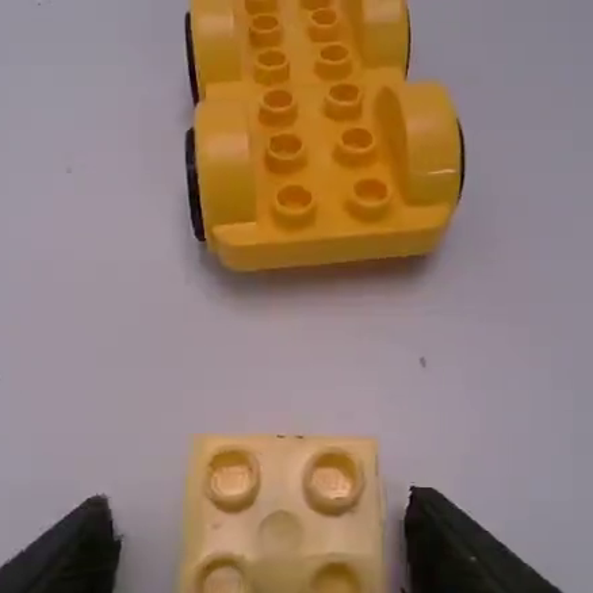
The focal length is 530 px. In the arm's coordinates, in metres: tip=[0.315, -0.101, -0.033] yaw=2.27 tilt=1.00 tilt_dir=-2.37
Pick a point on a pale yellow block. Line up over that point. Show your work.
Pale yellow block: at (279, 582)
Spot straight below the gripper: (262, 521)
Gap right in the image ≈ 0.004 m
Gap up in the image ≈ -0.011 m
Image right, in the arm's axes = (cos(yaw), sin(yaw)) = (cos(2.27), sin(2.27)) = (-0.644, 0.765)
Image up, in the arm's axes = (-sin(yaw), cos(yaw)) = (-0.765, -0.644)
Move = gap right * image right + gap up * image up = 0.004 * (-0.644, 0.765) + (-0.011) * (-0.765, -0.644) = (0.006, 0.010) m
Goal = tip + move = (0.315, -0.101) + (0.006, 0.010) = (0.321, -0.091) m
Length of the move = sqrt(0.006^2 + 0.010^2) = 0.012 m
Lined up to begin with (within 0.02 m)? 0.012 < 0.02, so yes
